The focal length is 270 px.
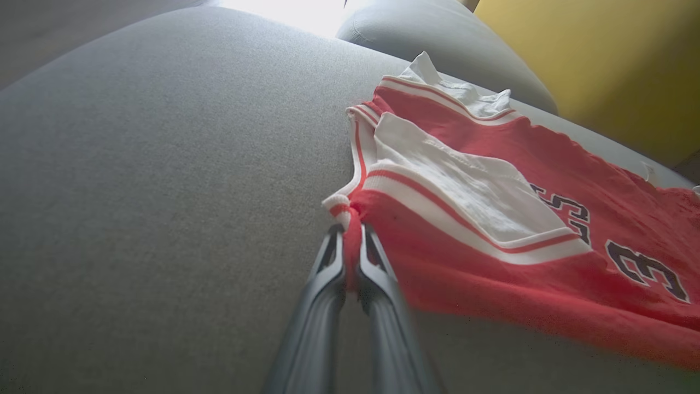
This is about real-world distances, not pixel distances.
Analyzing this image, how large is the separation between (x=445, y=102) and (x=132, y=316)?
0.266 metres

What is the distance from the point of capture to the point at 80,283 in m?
0.107

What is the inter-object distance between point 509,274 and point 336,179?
0.360ft

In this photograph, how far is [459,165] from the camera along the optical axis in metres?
0.181

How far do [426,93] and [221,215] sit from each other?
20.3 centimetres

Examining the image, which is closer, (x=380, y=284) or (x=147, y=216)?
(x=380, y=284)

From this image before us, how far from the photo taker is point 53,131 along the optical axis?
148 mm

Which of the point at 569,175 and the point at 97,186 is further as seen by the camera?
the point at 569,175

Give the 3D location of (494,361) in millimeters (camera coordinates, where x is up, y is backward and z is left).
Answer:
(-88, -132, -74)

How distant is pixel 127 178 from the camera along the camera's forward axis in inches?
5.48

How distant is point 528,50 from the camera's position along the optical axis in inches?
32.80

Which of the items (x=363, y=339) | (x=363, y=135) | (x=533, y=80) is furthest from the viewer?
(x=533, y=80)

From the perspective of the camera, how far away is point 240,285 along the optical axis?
12.3 centimetres

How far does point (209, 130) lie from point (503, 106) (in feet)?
0.936

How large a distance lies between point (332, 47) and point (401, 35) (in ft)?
1.027

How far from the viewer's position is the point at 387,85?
0.799ft

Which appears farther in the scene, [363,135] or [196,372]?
[363,135]

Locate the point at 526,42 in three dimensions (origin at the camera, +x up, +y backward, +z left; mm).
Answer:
(481, -852, -583)

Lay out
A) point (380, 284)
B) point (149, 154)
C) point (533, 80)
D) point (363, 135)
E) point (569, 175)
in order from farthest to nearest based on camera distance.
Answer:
point (533, 80), point (569, 175), point (363, 135), point (149, 154), point (380, 284)

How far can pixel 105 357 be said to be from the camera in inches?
3.88

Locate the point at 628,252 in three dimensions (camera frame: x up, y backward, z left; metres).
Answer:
(-0.047, -0.187, -0.207)

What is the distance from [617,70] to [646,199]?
50.9 centimetres

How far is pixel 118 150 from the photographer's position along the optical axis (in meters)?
0.148
